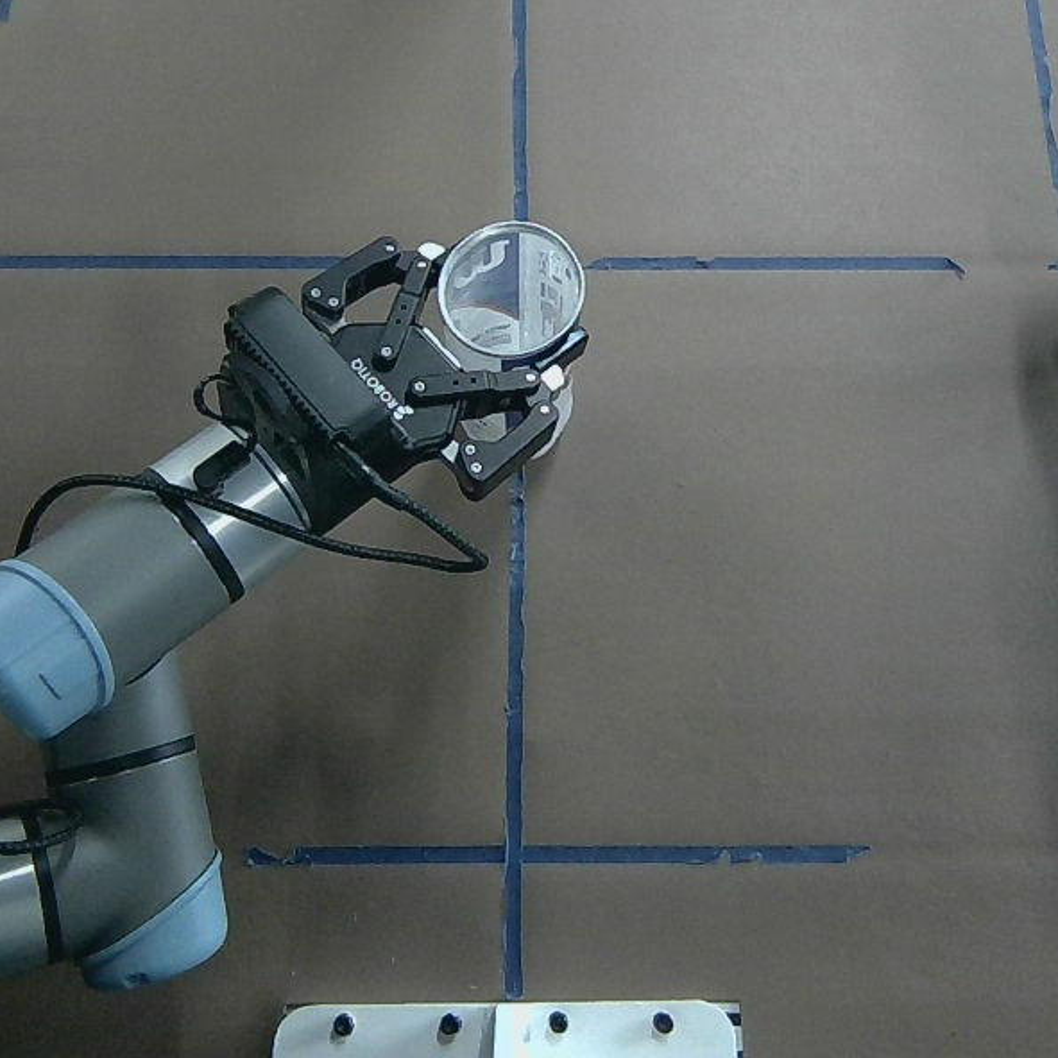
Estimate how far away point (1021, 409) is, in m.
0.86
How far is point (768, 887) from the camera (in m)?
0.75
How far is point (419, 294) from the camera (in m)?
0.65
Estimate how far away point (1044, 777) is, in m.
0.77
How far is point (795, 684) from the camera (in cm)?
79.2
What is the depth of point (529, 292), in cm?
74.7
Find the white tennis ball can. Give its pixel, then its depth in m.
(509, 289), 0.745 m
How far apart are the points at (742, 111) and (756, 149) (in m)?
0.04
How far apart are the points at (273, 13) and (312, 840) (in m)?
0.61
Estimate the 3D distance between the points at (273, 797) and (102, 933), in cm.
16.6
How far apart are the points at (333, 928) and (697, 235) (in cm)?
51.9
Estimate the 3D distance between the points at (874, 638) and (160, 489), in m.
0.47
